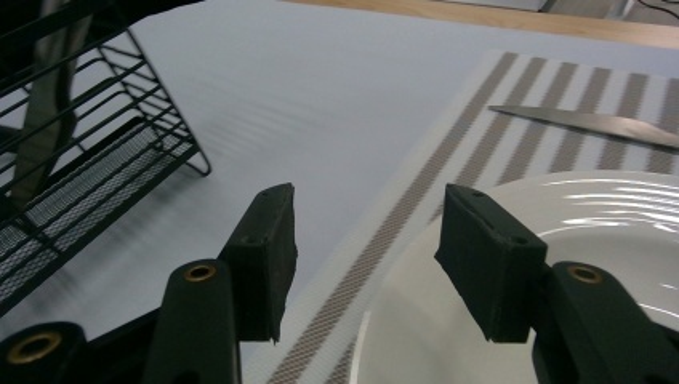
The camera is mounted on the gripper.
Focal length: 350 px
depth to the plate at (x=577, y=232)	17.0 cm
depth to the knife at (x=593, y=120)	23.2 cm
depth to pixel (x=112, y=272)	21.9 cm
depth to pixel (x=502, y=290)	7.2 cm
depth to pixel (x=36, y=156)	20.6 cm
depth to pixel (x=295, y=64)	35.3 cm
